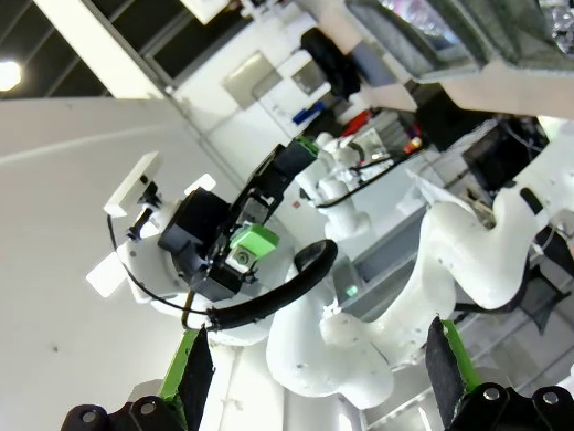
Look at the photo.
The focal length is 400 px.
From this vantage point, how far off is the spot at [567, 328]? (Unit: centimetres) Round it. Say it as you would aloud.
two hundred forty-nine centimetres
Straight-line distance, the spot at [567, 328] to the spot at [273, 85]? (Unit: centimetres) Round it. Say it as you would aloud.
four hundred seventy-five centimetres
Along the viewing direction, how far away is the spot at [571, 334]? (Unit: centimetres) Round it. Say it as you would aloud.
two hundred forty-five centimetres
If I'm looking through this camera, how far away is the spot at [397, 270]? (Unit: centimetres) Round it. Say it as you would aloud.
five hundred seven centimetres
